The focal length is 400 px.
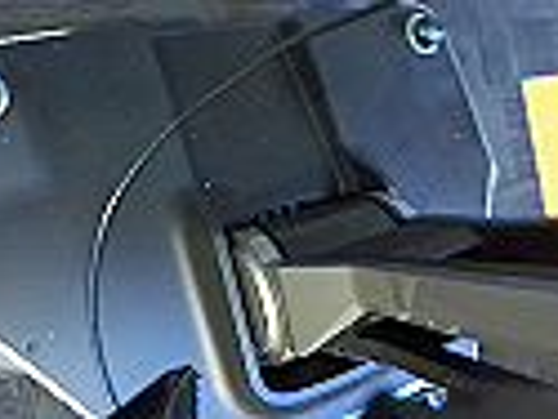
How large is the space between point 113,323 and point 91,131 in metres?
0.19

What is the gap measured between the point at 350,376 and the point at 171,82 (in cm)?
38.3

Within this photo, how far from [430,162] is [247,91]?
0.26 metres

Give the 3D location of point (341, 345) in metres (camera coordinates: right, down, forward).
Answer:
(0.045, 0.099, 0.293)

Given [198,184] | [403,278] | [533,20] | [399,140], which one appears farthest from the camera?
[533,20]

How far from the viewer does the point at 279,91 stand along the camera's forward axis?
20.19 inches

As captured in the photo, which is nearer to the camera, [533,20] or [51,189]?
[51,189]

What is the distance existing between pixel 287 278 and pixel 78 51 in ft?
1.01

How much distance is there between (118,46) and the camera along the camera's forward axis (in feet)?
1.33

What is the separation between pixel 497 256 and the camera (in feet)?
0.88

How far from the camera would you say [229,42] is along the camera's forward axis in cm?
50.8

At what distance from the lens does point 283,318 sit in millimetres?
327

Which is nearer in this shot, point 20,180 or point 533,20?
point 20,180

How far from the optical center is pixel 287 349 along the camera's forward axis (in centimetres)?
33.3

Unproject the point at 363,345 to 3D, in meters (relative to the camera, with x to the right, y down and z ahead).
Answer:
(0.057, 0.093, 0.275)

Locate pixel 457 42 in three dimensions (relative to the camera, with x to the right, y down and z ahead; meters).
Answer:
(0.415, -0.391, 0.983)

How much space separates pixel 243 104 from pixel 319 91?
95 millimetres

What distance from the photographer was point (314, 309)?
0.29 metres

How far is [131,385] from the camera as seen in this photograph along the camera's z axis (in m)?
0.35

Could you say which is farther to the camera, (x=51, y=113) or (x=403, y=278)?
(x=51, y=113)

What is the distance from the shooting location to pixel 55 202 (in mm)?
355

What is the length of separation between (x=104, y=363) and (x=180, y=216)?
153 millimetres

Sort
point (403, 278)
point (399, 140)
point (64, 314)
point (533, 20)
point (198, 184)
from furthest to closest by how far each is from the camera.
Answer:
point (533, 20)
point (399, 140)
point (198, 184)
point (64, 314)
point (403, 278)
